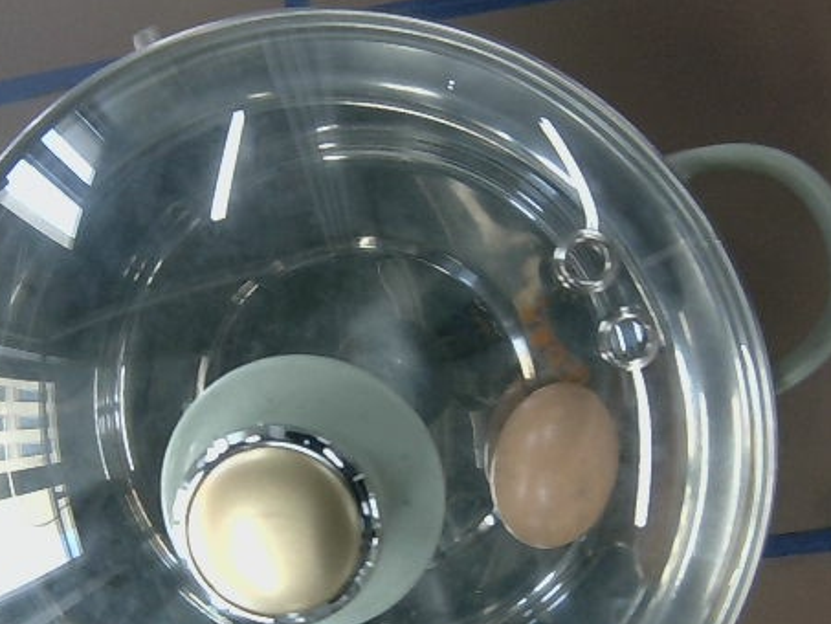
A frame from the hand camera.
Tell me the width of the beige knob at pixel 276,523 in the real world.
Answer:
3.6cm
